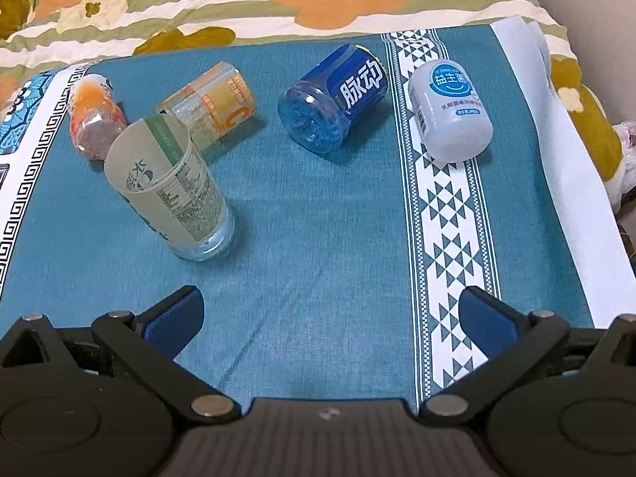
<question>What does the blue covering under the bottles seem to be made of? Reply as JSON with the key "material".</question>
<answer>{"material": "fabric"}</answer>
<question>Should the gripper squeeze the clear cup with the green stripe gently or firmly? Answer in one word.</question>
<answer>Gently</answer>
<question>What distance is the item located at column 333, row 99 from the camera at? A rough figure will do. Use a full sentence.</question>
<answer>Seen from the camera, the item located at column 333, row 99 lies at a depth of 31 centimeters.</answer>
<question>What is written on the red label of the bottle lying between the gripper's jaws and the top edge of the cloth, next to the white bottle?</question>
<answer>The label on that bottle is blue, not red, and it has large white Chinese characters reading 脉动.</answer>
